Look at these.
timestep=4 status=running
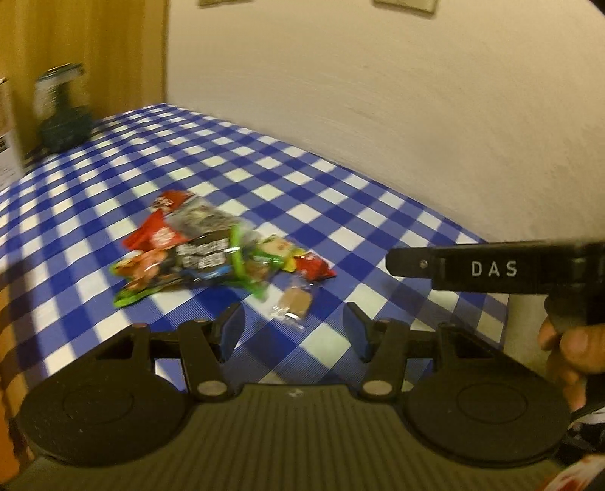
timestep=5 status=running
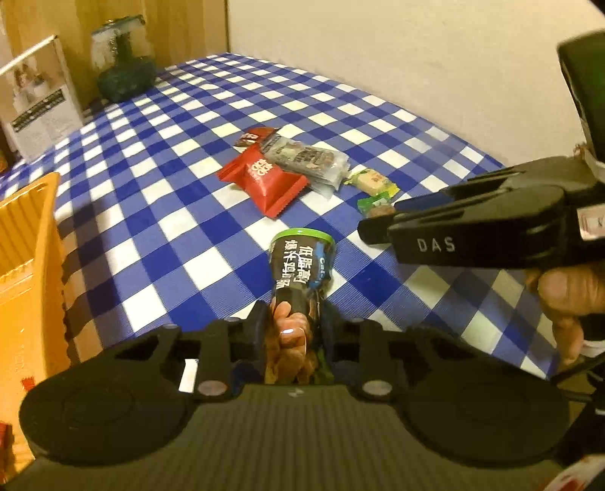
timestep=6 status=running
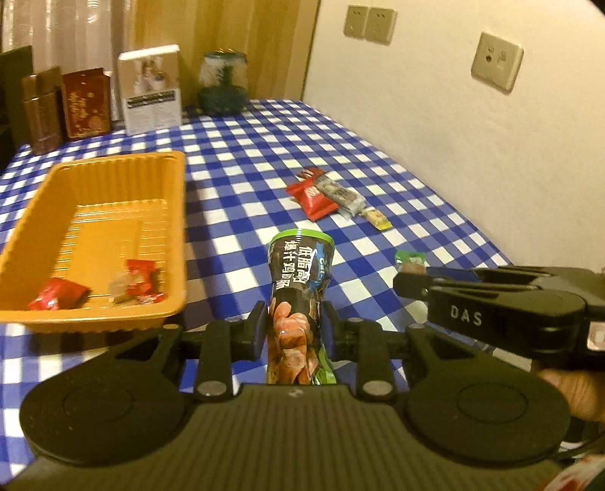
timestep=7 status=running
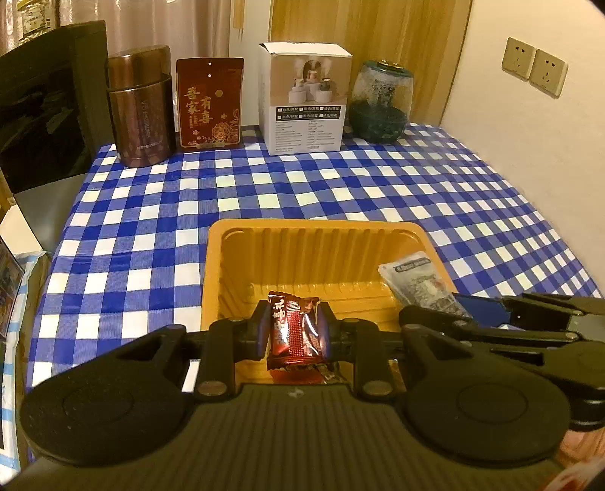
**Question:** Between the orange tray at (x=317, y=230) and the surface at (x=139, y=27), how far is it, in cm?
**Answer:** 133.9cm

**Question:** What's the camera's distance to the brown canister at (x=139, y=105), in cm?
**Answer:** 35.5cm

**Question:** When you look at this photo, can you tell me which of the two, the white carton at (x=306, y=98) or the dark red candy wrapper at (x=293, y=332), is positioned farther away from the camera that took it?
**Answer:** the white carton

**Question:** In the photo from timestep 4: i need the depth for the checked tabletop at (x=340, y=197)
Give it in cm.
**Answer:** 34.2cm

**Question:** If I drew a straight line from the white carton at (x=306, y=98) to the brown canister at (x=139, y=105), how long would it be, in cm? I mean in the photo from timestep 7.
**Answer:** 26.6cm

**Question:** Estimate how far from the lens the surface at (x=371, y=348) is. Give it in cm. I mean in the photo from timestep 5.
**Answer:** 7.8cm

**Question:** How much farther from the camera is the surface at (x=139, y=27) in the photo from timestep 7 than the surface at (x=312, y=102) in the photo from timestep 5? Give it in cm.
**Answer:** 48.3cm

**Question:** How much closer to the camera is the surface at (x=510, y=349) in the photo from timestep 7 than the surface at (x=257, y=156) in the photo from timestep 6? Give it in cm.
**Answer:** 41.4cm

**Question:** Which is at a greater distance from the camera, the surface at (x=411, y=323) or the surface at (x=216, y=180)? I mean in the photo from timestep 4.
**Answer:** the surface at (x=216, y=180)

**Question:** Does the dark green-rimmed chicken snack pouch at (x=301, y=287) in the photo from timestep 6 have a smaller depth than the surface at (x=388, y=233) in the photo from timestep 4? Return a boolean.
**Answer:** true

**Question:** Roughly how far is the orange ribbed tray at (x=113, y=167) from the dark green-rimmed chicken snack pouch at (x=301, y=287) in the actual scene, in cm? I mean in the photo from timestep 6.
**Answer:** 34.2cm

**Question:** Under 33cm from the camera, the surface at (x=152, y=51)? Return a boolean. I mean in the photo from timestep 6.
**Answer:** false

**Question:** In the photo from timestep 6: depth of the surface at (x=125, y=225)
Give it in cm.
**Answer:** 33.0cm

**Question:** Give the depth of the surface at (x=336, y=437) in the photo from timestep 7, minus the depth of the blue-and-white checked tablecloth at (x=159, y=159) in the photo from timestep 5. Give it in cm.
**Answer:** -24.1cm

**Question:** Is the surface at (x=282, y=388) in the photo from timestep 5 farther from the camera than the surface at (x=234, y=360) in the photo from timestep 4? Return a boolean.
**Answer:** false

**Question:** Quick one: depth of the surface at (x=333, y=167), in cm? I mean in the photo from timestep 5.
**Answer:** 23.9cm

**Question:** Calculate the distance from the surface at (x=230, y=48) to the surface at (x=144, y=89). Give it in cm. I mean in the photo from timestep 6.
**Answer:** 28.1cm

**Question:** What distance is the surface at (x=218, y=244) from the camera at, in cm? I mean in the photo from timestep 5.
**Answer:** 20.9cm

